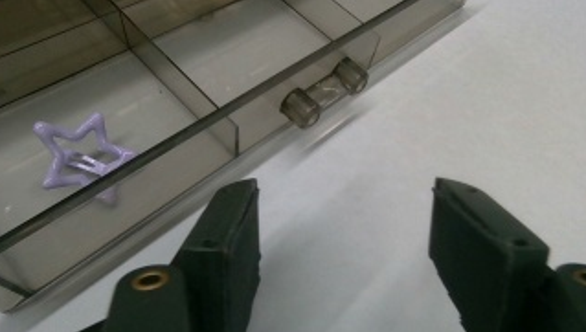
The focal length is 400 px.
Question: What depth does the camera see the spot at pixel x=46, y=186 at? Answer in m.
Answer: Somewhere near 0.126 m.

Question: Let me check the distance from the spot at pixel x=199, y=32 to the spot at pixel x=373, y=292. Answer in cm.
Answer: About 12.9 cm, straight-line.

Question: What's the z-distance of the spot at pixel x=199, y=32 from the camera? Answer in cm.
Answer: 17.6 cm.

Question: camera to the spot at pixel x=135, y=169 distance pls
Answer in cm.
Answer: The camera is 10.2 cm from the spot at pixel x=135, y=169.

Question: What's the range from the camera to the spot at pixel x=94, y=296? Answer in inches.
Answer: About 4.4 in from the camera.

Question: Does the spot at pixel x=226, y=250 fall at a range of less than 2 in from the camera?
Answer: no

